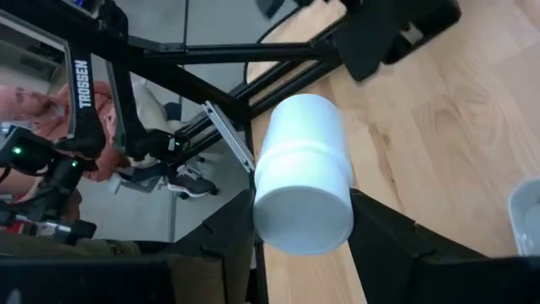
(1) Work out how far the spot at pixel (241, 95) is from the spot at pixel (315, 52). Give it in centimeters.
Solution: I get 18.7 centimeters.
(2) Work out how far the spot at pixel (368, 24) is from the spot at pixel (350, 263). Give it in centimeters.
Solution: I get 29.4 centimeters.
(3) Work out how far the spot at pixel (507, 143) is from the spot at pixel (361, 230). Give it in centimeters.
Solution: I get 28.9 centimeters.
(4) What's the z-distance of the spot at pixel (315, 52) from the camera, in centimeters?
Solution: 41.8 centimeters.
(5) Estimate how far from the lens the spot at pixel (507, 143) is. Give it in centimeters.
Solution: About 27.7 centimeters.
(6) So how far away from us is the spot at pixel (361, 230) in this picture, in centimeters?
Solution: Roughly 8.6 centimeters.
